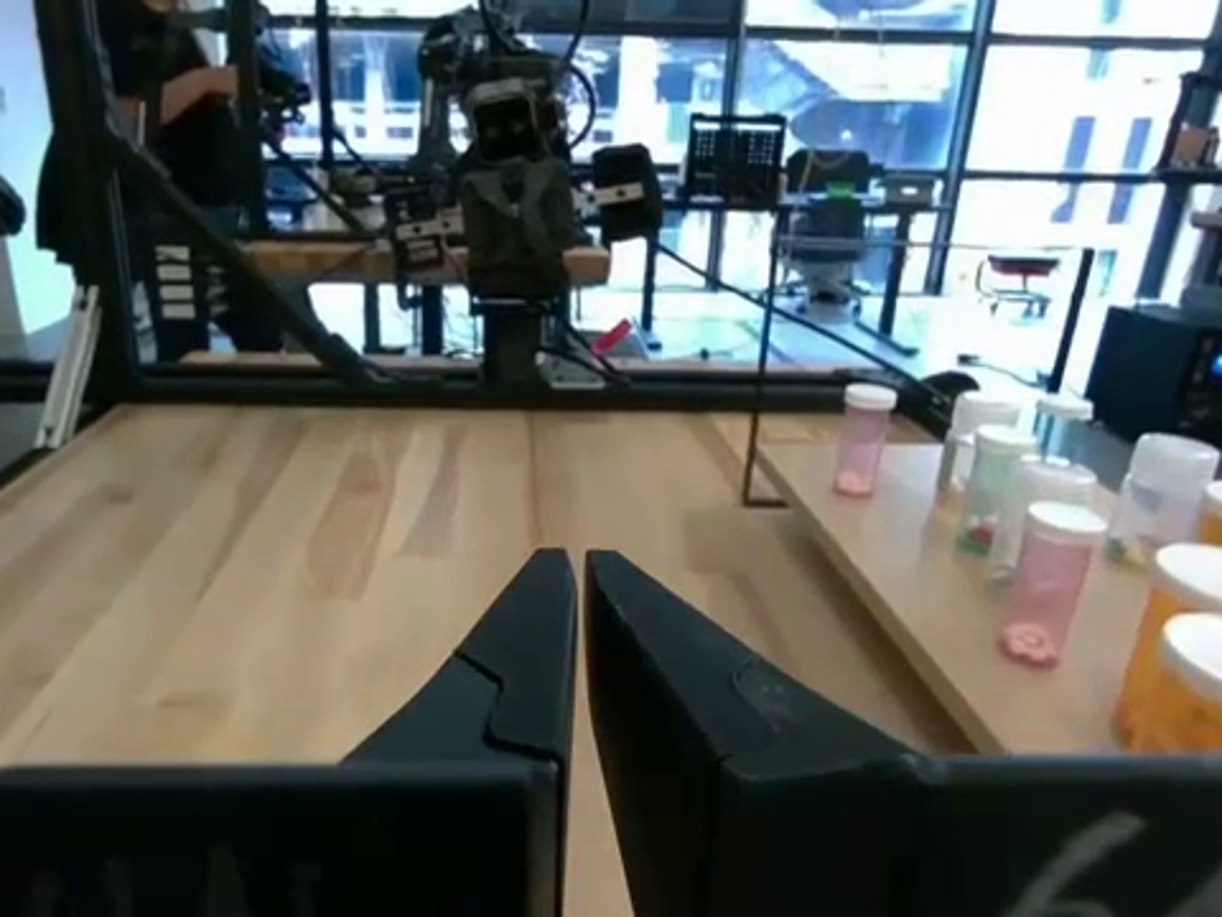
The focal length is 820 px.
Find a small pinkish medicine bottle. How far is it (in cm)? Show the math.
Pixel: (871, 398)
Edges: (856, 494), (872, 385)
Size in pixels = √((872 − 856)² + (494 − 385)²) = 110 px
True size ≈ 6.3 cm
Depth = focal length × true size ÷ size in pixels = 820 × 6.3 ÷ 110 = 47.0 cm
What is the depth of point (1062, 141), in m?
3.712
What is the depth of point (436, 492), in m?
0.587
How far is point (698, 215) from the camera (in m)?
3.638
